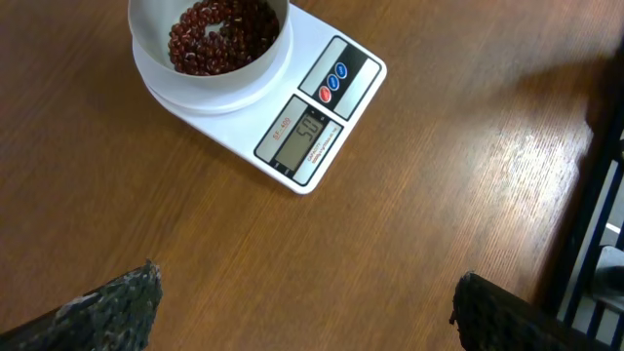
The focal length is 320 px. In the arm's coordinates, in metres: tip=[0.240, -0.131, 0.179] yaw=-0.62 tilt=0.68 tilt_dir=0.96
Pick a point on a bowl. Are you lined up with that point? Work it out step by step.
Bowl: at (211, 44)
Going straight down, the gripper lands at: (314, 261)
Gap right in the image ≈ -0.089 m
Gap up in the image ≈ 0.182 m
Image right, in the arm's axes = (cos(yaw), sin(yaw)) = (cos(-0.62), sin(-0.62)) = (0.814, -0.581)
Image up, in the arm's axes = (-sin(yaw), cos(yaw)) = (0.581, 0.814)
Move = gap right * image right + gap up * image up = -0.089 * (0.814, -0.581) + 0.182 * (0.581, 0.814) = (0.033, 0.200) m
New position = tip + move = (0.240, -0.131) + (0.033, 0.200) = (0.273, 0.069) m
Distance to move = sqrt(0.033^2 + 0.200^2) = 0.203 m
Lined up (within 0.02 m)? 0.203 >= 0.02, so no
